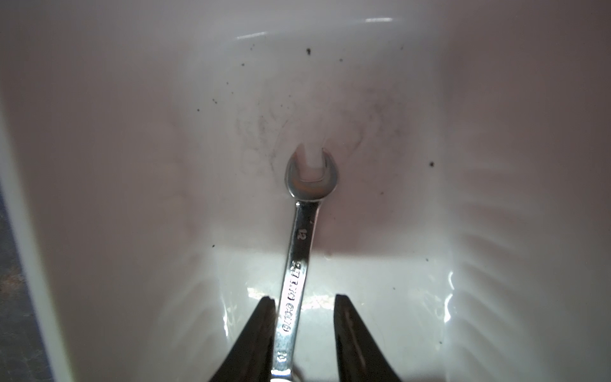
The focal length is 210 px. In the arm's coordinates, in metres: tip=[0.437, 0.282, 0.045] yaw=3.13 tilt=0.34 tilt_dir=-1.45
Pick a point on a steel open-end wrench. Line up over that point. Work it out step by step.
Steel open-end wrench: pixel (308, 193)
Spot straight below the gripper: (305, 278)
Error right in the image ≈ 0.001 m
Error up in the image ≈ 0.046 m
Image right, in the arm's axes = (cos(yaw), sin(yaw)) = (cos(3.13), sin(3.13)) = (-1.000, 0.012)
Image up, in the arm's axes = (-sin(yaw), cos(yaw)) = (-0.012, -1.000)
Move = error right * image right + error up * image up = 0.001 * (-1.000, 0.012) + 0.046 * (-0.012, -1.000) = (-0.002, -0.046) m
Target = tip + move = (0.437, 0.282) + (-0.002, -0.046) = (0.435, 0.236) m
Distance to move = sqrt((-0.002)^2 + (-0.046)^2) = 0.046 m
Lined up to begin with (within 0.02 m)? 0.046 >= 0.02, so no
